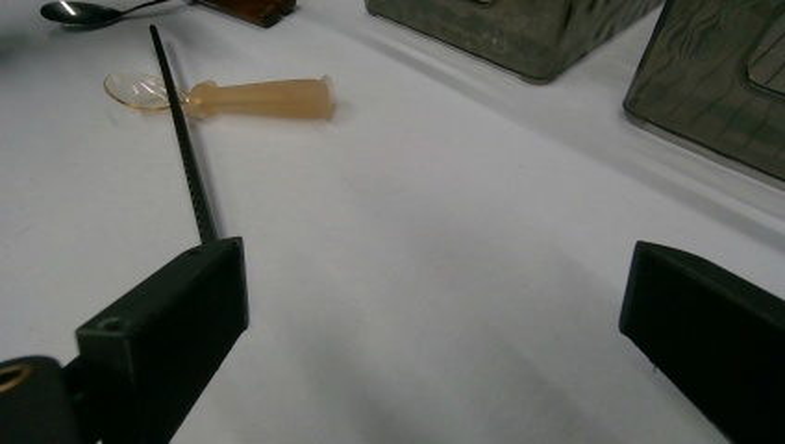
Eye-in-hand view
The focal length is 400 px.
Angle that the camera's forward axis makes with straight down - 39°
